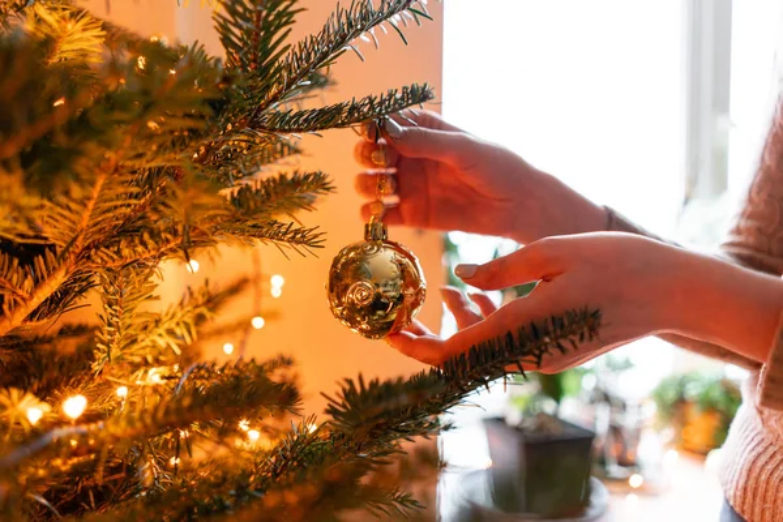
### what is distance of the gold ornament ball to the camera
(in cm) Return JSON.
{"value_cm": 54.0}

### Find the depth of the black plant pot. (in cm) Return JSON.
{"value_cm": 97.4}

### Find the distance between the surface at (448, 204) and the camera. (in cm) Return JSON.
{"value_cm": 71.7}

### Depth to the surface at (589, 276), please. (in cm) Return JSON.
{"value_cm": 52.6}

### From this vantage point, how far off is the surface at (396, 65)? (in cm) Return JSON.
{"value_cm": 76.6}

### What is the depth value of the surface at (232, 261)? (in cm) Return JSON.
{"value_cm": 77.3}

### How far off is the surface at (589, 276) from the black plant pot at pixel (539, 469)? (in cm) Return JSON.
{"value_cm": 50.4}

